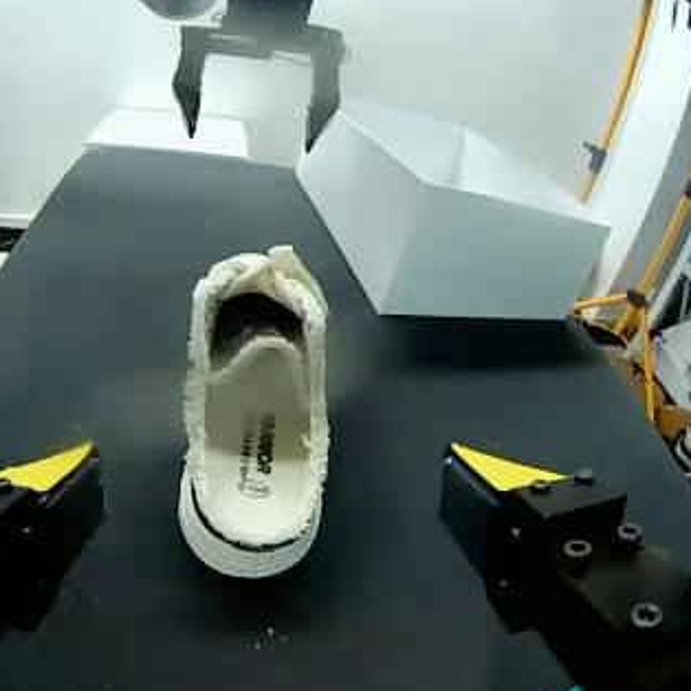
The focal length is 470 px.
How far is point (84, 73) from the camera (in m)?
1.378
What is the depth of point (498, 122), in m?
1.552
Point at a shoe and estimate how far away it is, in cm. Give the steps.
Location: (254, 406)
Endpoints: (186, 407), (327, 416)
Size in pixels = √((327 − 186)² + (416 − 407)²) = 141 px
True size ≈ 7.5 cm
Depth = focal length × true size / size in pixels = 470 × 7.5 / 141 = 25.0 cm
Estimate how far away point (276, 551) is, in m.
0.203
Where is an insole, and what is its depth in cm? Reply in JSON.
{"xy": [258, 456], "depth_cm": 23.0}
